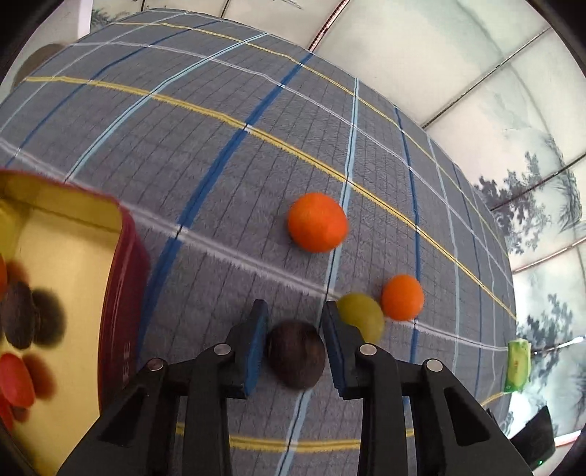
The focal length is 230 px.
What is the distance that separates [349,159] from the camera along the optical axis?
21.7cm

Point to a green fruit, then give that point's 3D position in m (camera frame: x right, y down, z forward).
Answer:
(361, 320), at (0.041, 0.045, 0.128)

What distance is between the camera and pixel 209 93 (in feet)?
0.553

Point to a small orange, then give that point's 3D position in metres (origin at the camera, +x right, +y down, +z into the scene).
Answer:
[402,297], at (0.080, 0.037, 0.150)

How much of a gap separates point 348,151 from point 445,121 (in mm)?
719

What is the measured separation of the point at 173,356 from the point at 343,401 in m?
0.114

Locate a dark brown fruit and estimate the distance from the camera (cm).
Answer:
(296, 353), 10.8 cm

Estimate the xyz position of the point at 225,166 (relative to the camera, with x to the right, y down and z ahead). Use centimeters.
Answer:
(-4.9, -5.8, 15.0)

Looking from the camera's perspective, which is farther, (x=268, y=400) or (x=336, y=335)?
(x=268, y=400)

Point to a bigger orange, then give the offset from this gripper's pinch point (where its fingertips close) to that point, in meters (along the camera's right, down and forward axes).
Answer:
(317, 222), offset (0.014, -0.050, 0.002)

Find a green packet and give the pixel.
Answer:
[517, 361]

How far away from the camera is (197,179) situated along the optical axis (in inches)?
5.41

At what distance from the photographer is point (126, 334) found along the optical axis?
74 mm

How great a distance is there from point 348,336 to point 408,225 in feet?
0.603

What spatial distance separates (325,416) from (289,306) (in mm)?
82

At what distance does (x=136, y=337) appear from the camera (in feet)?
0.290

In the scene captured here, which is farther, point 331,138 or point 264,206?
point 331,138

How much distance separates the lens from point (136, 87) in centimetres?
13.6

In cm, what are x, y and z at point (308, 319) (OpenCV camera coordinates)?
(0.9, 4.6, 14.0)

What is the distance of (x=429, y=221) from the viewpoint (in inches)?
10.02

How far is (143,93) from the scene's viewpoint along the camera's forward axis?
0.449ft

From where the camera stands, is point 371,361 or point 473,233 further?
point 473,233
